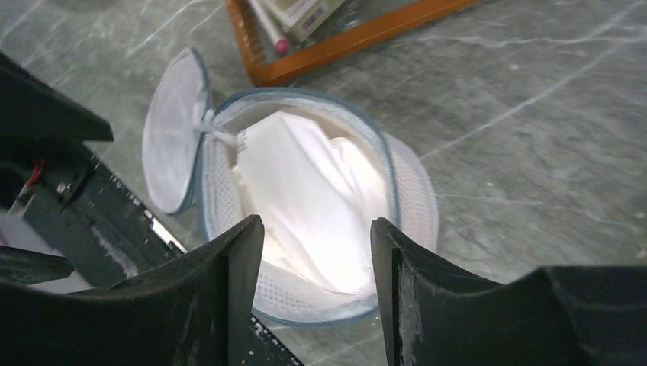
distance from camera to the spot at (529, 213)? Around 29.1cm.
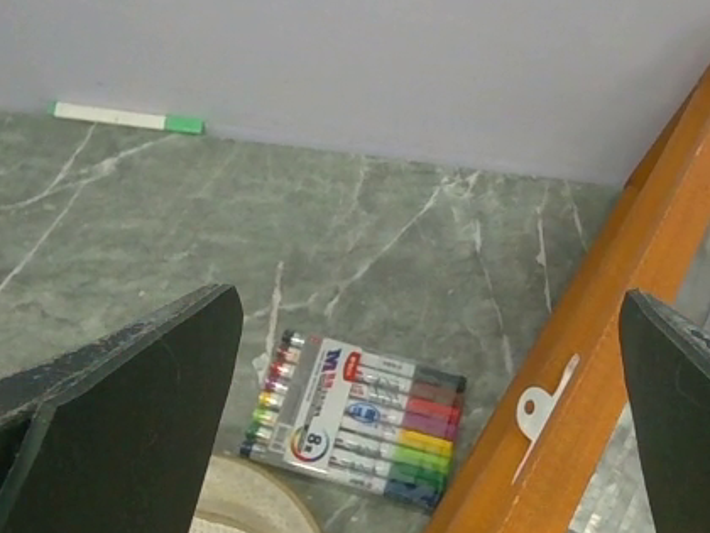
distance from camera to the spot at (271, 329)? Around 56.3cm.
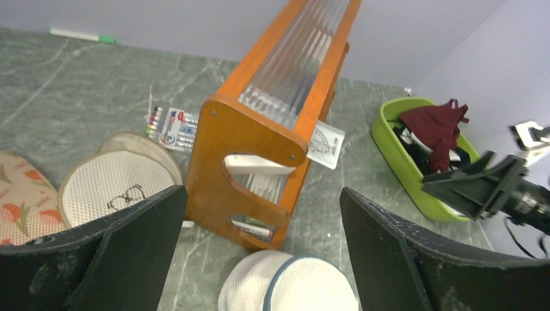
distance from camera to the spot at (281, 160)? Around 28.0cm.
